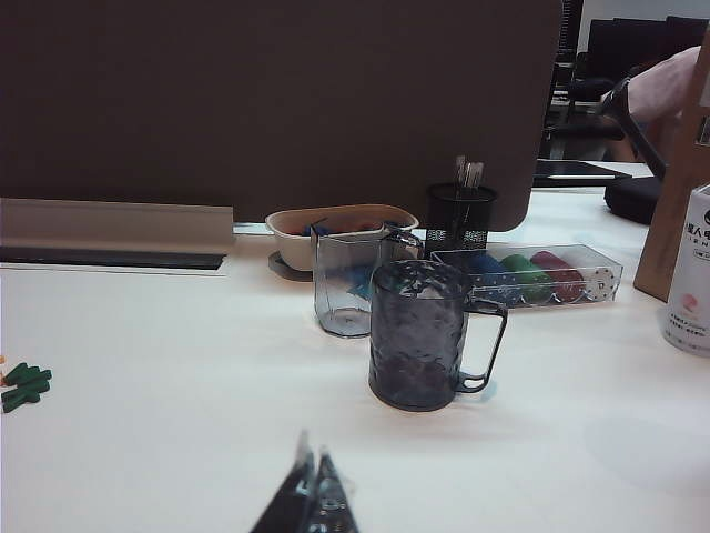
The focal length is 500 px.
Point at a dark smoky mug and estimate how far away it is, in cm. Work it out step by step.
Position in the image: (423, 302)
Edges: (436, 409), (441, 263)
Size in pixels = sqrt((441 - 436)^2 + (409 - 263)^2) = 146 px
Actual size: about 11.4 cm
Distance = focal length * actual size / size in pixels = 500 * 11.4 / 146 = 39.0 cm
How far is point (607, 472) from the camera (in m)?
0.342
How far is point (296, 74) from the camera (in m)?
0.652
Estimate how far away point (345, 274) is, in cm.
48.6
